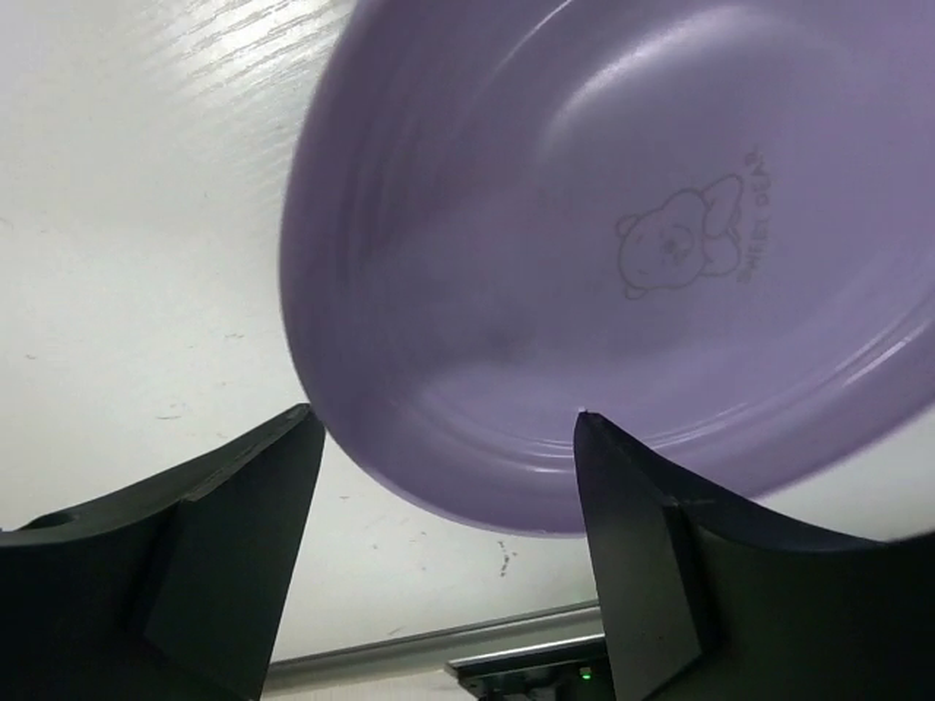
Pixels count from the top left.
distance from camera to the lilac plate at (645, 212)? Round it.
around 0.15 metres
Left of the end effector or right of it, where's the lilac plate?
right
